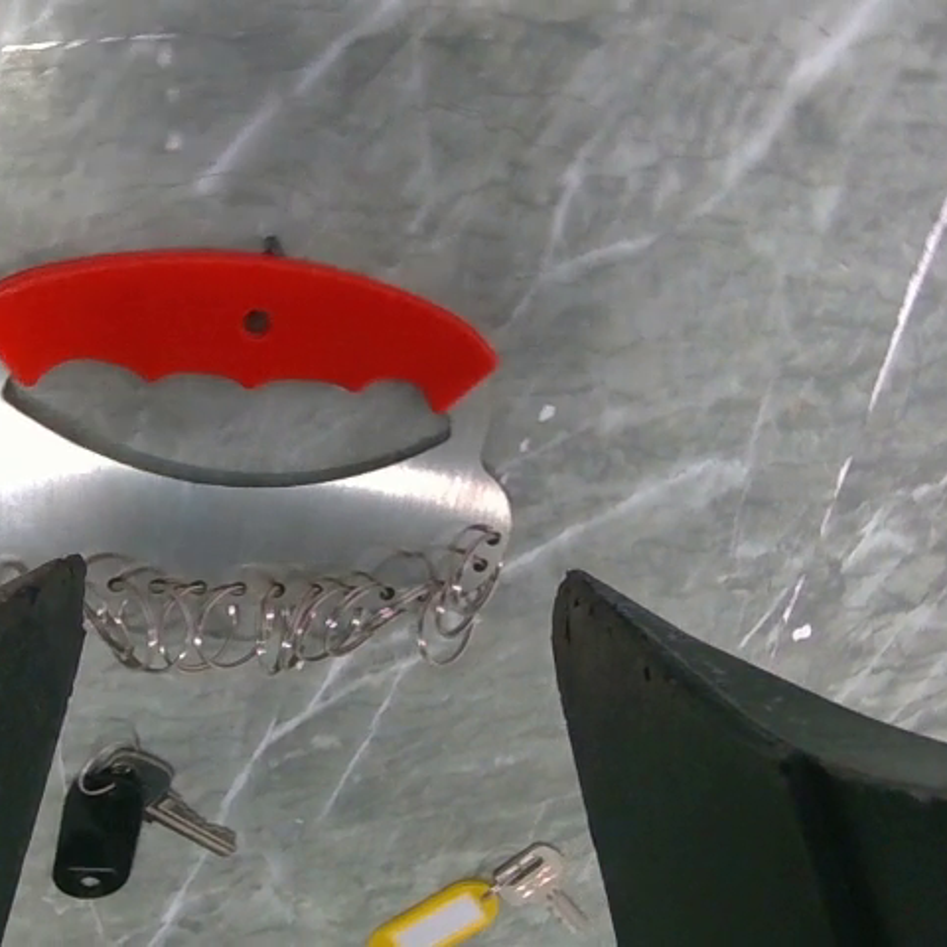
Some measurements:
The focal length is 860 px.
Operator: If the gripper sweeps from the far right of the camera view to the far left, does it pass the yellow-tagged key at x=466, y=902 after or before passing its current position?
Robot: before
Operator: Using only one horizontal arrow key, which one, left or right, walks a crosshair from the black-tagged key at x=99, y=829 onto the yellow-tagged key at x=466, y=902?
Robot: right
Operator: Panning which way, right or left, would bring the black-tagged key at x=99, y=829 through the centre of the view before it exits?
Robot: left
